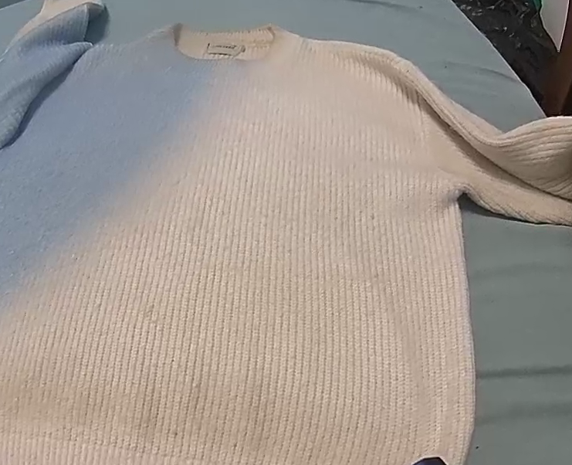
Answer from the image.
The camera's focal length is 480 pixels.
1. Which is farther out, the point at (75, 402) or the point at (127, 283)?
the point at (127, 283)
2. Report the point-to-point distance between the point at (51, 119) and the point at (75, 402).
0.366 m
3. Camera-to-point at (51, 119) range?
0.530 m
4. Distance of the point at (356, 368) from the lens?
0.347 m
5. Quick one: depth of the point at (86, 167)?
0.478 m
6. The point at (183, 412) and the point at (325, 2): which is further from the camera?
the point at (325, 2)
